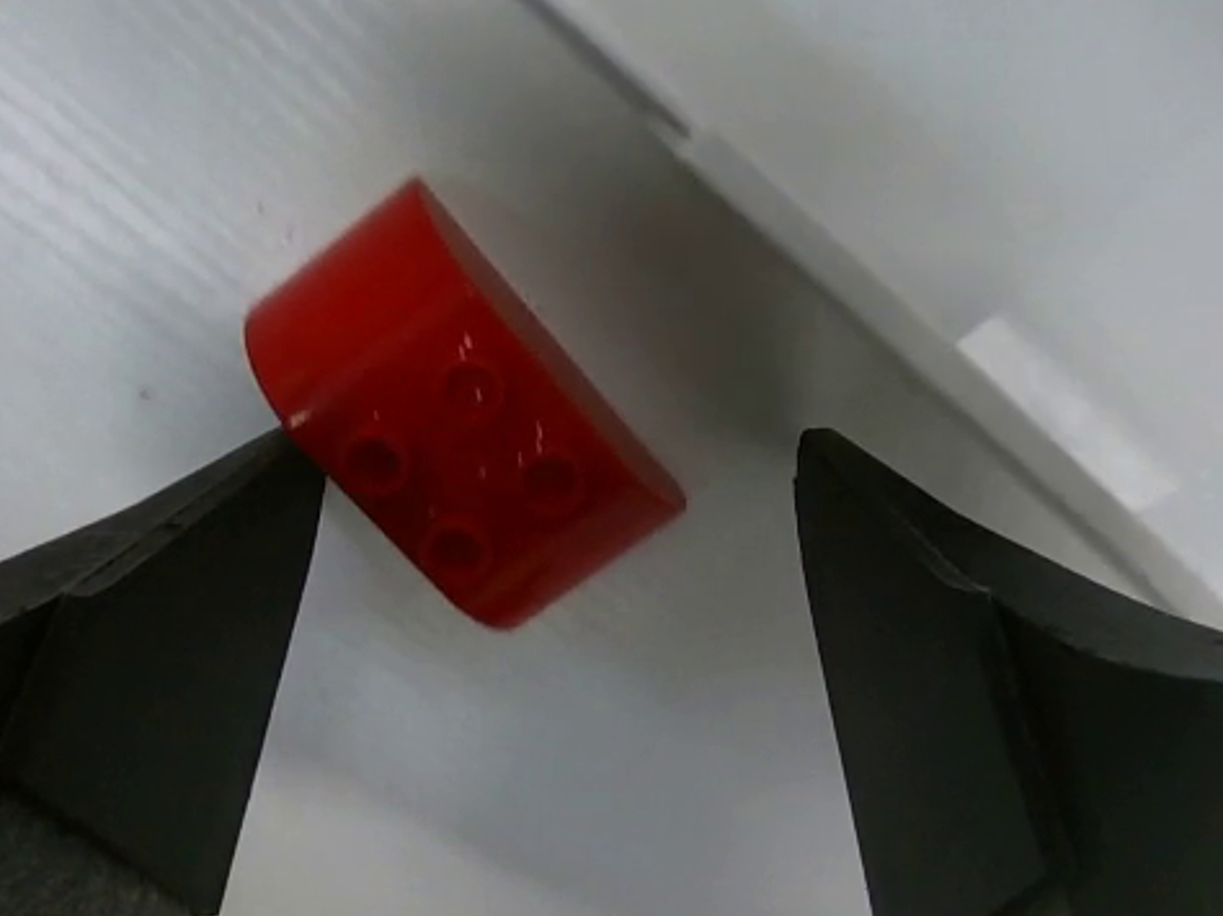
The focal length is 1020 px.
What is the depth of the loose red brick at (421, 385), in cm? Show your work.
Physical size ≈ 5.6 cm
Opposite edges: (315, 259), (584, 579)
Size in the image = √((584 − 315)² + (579 − 259)²) = 418 px
Depth = focal length × physical size ÷ size in the image = 1020 × 5.6 ÷ 418 = 13.7 cm
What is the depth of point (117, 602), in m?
0.088
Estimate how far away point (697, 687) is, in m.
0.165
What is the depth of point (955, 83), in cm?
13.3
